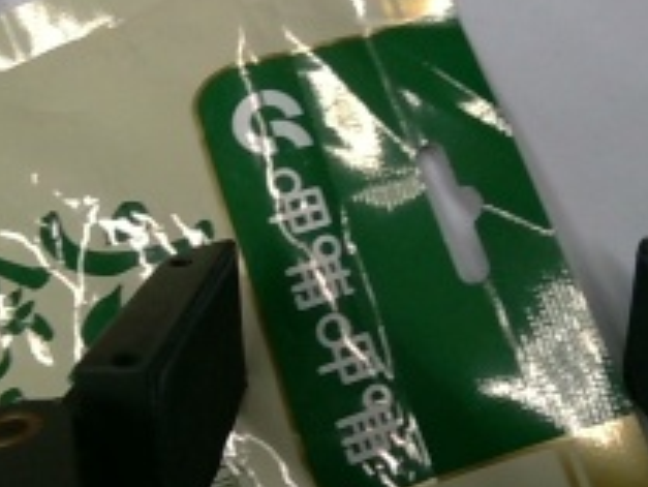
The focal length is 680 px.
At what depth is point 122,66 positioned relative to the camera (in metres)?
0.126

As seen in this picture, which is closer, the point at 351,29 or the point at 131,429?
the point at 131,429

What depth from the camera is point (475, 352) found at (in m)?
0.102

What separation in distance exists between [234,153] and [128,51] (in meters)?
0.032

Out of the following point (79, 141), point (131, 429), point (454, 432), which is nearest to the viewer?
point (131, 429)

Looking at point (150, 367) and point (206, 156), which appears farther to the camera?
point (206, 156)

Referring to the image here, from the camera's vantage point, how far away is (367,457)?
103 mm

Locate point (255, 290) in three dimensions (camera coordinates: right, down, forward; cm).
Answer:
(-1.1, 0.7, 11.0)

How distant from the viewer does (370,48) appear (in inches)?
4.54

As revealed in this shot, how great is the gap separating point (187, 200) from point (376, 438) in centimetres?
4.9

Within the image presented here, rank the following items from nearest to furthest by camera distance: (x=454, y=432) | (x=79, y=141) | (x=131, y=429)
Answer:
(x=131, y=429) → (x=454, y=432) → (x=79, y=141)

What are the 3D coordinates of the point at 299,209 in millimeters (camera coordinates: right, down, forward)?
(-4, -6, 111)

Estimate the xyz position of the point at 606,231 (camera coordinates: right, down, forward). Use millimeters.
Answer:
(45, -2, 104)

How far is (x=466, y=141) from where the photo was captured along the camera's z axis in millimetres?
109

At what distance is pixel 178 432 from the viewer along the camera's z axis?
7.1 cm

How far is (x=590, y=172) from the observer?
10.6 centimetres

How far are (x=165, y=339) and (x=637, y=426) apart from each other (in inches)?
2.72

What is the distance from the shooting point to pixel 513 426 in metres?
0.100

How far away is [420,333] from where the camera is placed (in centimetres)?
10.4

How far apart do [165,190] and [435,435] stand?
0.059 metres

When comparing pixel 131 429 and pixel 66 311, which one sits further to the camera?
pixel 66 311

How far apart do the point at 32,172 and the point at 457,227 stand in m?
0.074

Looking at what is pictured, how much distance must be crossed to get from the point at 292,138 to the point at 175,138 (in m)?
0.021
